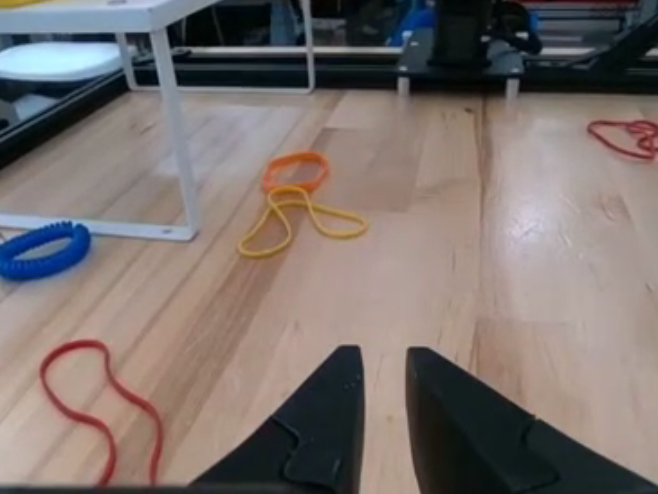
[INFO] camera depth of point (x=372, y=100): 587 mm
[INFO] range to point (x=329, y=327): 287 mm
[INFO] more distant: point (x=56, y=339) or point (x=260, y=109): Point (x=260, y=109)
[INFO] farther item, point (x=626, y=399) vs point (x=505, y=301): Point (x=505, y=301)
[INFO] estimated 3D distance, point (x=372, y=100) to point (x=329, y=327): 355 mm
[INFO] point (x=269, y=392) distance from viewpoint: 251 mm
